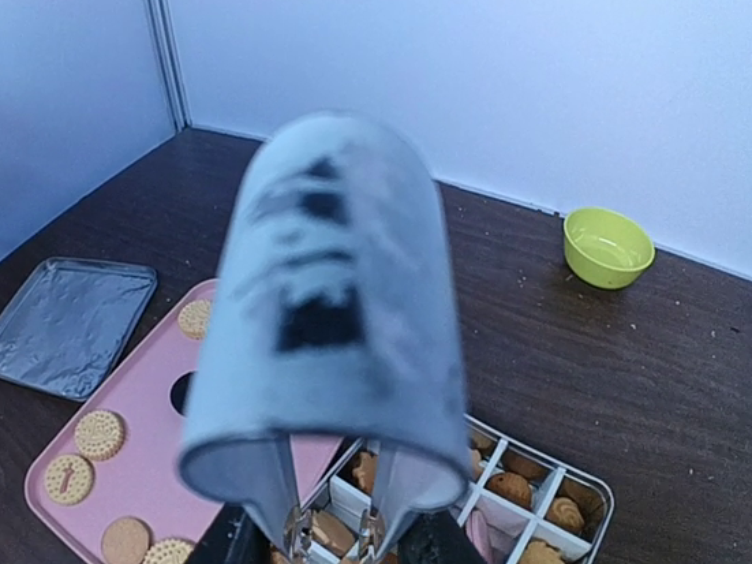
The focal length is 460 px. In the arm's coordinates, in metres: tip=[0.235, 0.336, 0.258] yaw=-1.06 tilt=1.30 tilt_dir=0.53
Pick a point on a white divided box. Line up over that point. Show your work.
White divided box: pixel (515, 525)
Going straight down, the gripper lands at: (333, 499)
Offset right in the picture ≈ 0.108 m
Offset up in the picture ≈ 0.047 m (as if seen from straight overhead; perspective puts the point's pixel below the landing spot)
Picture right, in the arm's axes = (cos(yaw), sin(yaw)) = (cos(-1.06), sin(-1.06)) = (0.489, -0.872)
Picture up, in the arm's axes = (-sin(yaw), cos(yaw)) = (0.872, 0.489)
Move = offset right × picture right + offset up × picture up = 0.108 × (0.489, -0.872) + 0.047 × (0.872, 0.489) = (0.094, -0.071) m
Goal = tip + move = (0.235, 0.336) + (0.094, -0.071) = (0.329, 0.265) m
Length of the move = √(0.094² + (-0.071)²) = 0.118 m
Lined up to begin with (within 0.02 m)? 0.118 ≥ 0.02, so no
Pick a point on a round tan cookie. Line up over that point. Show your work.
Round tan cookie: pixel (193, 317)
Going straight down, the gripper lands at: (333, 499)
Offset right in the picture ≈ -0.155 m
Offset up in the picture ≈ 0.271 m
Picture right, in the arm's axes = (cos(yaw), sin(yaw)) = (cos(-1.06), sin(-1.06)) = (0.489, -0.872)
Picture up, in the arm's axes = (-sin(yaw), cos(yaw)) = (0.872, 0.489)
Move = offset right × picture right + offset up × picture up = -0.155 × (0.489, -0.872) + 0.271 × (0.872, 0.489) = (0.161, 0.268) m
Goal = tip + move = (0.235, 0.336) + (0.161, 0.268) = (0.396, 0.604) m
Length of the move = √(0.161² + 0.268²) = 0.313 m
Lined up to begin with (within 0.02 m)? 0.313 ≥ 0.02, so no
